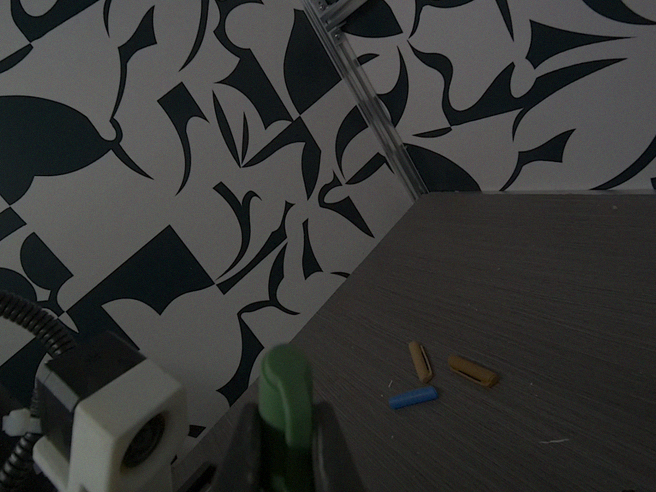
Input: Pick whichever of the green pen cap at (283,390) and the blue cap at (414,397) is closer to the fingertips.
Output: the green pen cap
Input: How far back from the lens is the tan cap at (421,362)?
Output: 478 millimeters
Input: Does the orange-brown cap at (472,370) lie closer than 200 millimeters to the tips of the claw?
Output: no
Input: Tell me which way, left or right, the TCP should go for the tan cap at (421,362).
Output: right
